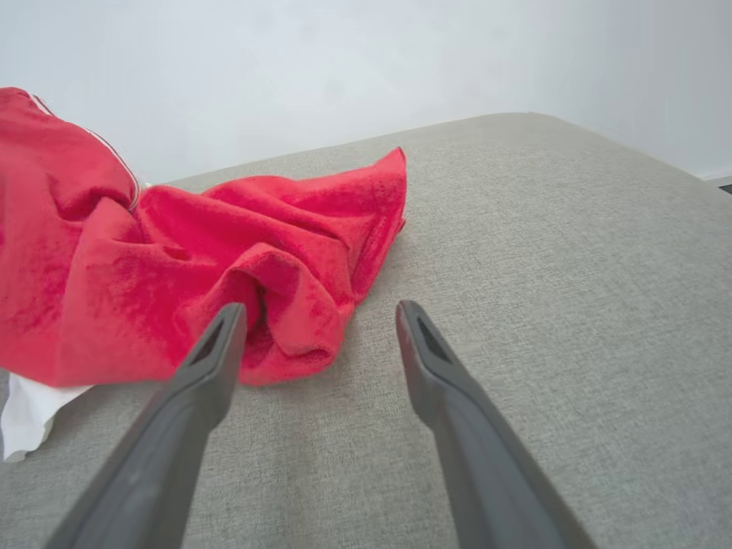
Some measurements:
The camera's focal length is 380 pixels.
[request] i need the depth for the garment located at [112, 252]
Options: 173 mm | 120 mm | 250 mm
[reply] 173 mm
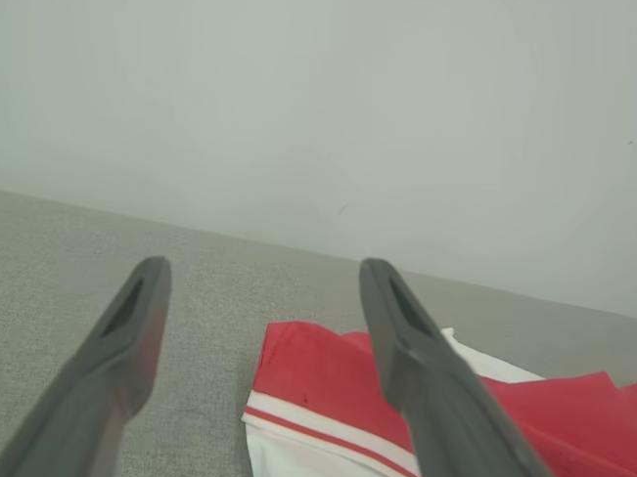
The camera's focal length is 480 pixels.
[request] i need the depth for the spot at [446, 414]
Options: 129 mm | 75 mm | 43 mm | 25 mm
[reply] 75 mm
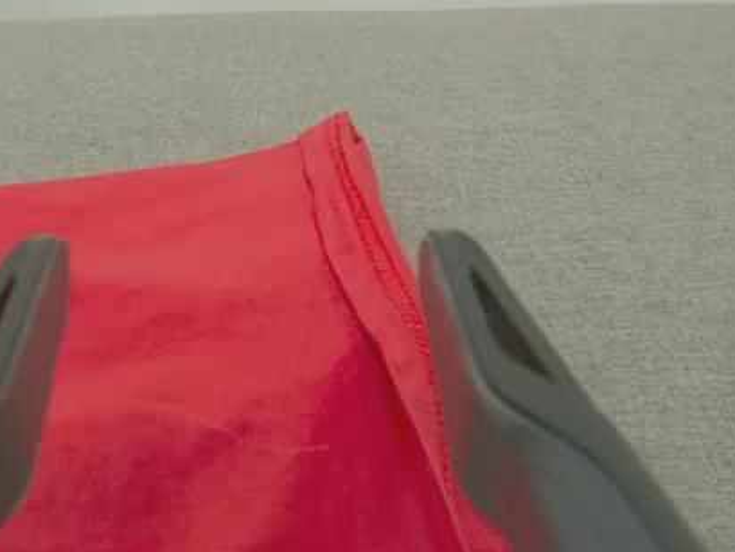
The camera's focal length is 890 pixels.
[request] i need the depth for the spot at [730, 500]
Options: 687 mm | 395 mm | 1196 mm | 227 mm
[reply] 227 mm
